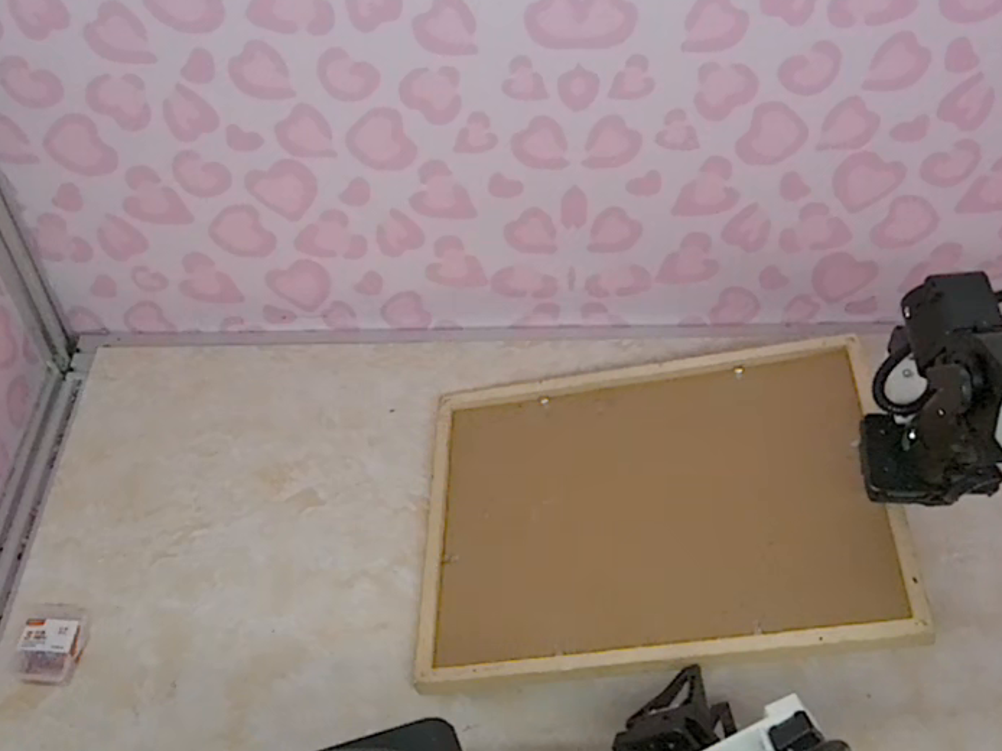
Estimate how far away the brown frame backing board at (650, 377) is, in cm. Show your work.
Actual span ≈ 40.8 cm
Edge pixels: (452, 407), (849, 347)
Span in pixels = √((849 − 452)² + (407 − 347)²) = 402 px
Focal length ≈ 1080 px
Distance from the camera = focal length × actual span / span in pixels = 1080 × 40.8 / 402 = 109.6 cm
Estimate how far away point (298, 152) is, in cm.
108.2
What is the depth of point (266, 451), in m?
1.132
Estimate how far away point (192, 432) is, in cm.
115.3
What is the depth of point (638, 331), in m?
1.245
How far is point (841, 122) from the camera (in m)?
1.061
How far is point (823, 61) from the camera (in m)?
1.019
